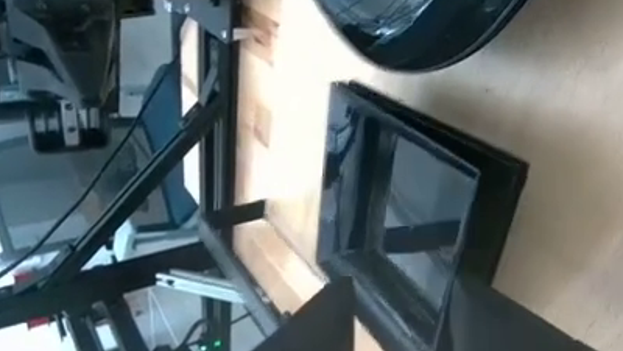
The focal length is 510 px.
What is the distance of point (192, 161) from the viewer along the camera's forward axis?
0.767 metres

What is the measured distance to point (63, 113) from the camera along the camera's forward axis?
38.7cm

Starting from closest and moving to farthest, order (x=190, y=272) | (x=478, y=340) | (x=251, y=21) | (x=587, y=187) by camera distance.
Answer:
(x=478, y=340) < (x=587, y=187) < (x=251, y=21) < (x=190, y=272)

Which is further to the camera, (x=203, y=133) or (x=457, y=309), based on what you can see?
(x=203, y=133)

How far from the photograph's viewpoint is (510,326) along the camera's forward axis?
76mm

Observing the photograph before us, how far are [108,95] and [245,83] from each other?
247mm

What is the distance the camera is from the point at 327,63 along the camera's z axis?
43.7 cm

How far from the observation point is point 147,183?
1.992 ft

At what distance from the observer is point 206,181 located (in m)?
0.701

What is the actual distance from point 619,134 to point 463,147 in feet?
0.100

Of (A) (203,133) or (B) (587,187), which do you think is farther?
(A) (203,133)

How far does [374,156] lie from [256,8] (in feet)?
1.419

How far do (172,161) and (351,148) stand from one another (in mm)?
504

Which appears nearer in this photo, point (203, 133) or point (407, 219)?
point (407, 219)

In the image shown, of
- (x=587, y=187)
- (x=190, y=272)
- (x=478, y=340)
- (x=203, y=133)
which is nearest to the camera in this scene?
(x=478, y=340)

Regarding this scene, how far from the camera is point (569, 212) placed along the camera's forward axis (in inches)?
4.22

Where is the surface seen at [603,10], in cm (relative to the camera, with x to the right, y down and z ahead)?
(5.6, -3.2, 9.5)

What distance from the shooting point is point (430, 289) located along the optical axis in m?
0.115

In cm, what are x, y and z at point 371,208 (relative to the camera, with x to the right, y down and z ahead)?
(1.7, 0.9, 13.8)

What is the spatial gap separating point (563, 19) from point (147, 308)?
87.9 cm

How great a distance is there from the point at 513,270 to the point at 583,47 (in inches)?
2.19

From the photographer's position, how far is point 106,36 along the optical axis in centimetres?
34.2

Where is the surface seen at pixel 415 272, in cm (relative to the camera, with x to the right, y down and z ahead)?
(2.6, 2.4, 12.1)
